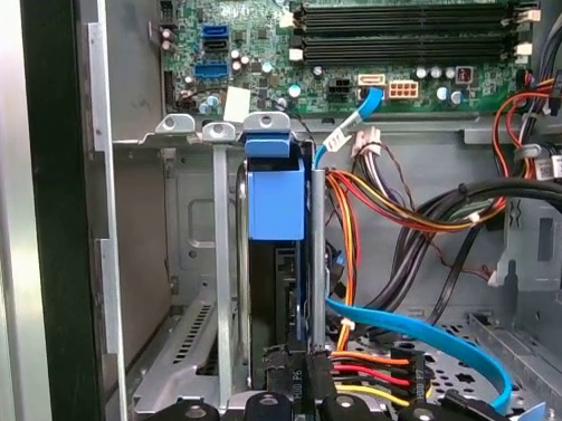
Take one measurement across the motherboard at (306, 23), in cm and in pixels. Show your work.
Real size ≈ 23.9 cm
Opposite edges: (160, 23), (532, 23)
Size in the image = 532 - 160 = 372 px
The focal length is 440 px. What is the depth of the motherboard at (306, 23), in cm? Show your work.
Depth = focal length · real size / size in the image = 440 · 23.9 / 372 = 28.3 cm
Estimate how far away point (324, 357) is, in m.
0.150
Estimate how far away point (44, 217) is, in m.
0.157
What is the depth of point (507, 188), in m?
0.245
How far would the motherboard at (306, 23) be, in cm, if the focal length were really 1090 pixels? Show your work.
Depth = focal length · real size / size in the image = 1090 · 23.9 / 372 = 70.0 cm
